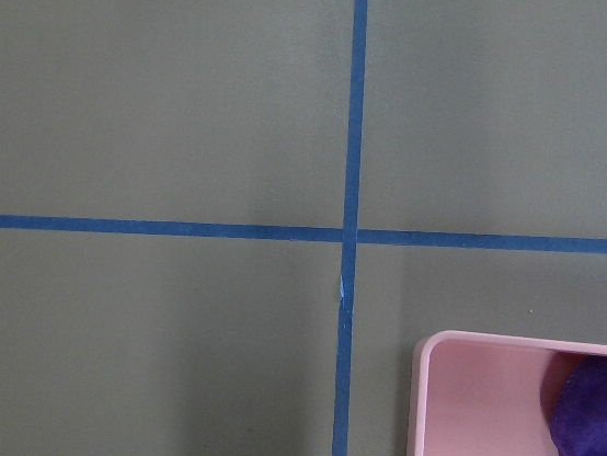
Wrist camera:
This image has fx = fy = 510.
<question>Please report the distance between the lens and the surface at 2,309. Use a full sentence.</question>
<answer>The surface at 2,309 sits 38.0 centimeters from the camera.</answer>
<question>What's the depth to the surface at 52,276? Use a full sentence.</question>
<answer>The surface at 52,276 sits 38.0 centimeters from the camera.</answer>
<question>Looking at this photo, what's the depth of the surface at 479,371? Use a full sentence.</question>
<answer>The camera sees the surface at 479,371 at a depth of 34.1 centimeters.</answer>
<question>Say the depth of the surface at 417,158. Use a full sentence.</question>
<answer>The distance between the lens and the surface at 417,158 is 36.9 centimeters.</answer>
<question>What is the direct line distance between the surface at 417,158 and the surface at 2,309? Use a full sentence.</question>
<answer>The straight-line distance between the surface at 417,158 and the surface at 2,309 is 32.6 centimeters.</answer>
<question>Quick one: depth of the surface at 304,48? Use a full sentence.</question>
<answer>In camera coordinates, the surface at 304,48 has a depth of 38.9 centimeters.</answer>
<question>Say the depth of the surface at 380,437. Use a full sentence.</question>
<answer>Relative to the camera, the surface at 380,437 sits at a depth of 34.4 centimeters.</answer>
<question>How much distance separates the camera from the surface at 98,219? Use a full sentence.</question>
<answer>The z-distance from the camera to the surface at 98,219 is 38.3 centimeters.</answer>
